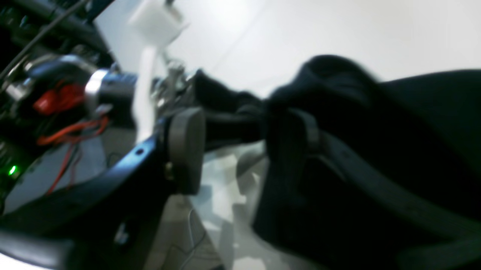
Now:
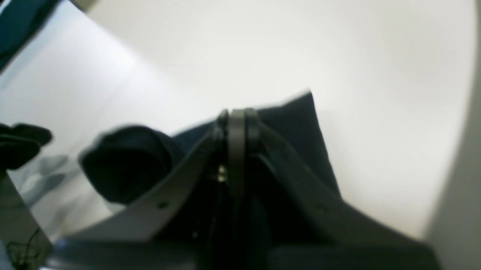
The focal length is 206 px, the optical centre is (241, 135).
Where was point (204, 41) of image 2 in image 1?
out of view
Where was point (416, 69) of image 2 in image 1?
out of view
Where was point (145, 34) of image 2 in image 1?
out of view
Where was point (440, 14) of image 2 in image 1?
out of view
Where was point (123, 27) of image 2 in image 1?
out of view
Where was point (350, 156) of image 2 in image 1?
out of view
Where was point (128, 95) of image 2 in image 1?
[268, 31]
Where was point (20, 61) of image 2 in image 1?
out of view
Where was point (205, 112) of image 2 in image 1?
[389, 70]
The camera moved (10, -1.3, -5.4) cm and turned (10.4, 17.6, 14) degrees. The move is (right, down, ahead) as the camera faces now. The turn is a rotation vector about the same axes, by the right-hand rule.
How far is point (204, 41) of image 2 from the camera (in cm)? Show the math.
Match in image 1: out of view, so can't triangulate
Estimated depth ≈ 30.3 cm
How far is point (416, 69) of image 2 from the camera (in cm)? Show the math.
Match in image 1: out of view, so can't triangulate
Estimated depth ≈ 21.6 cm
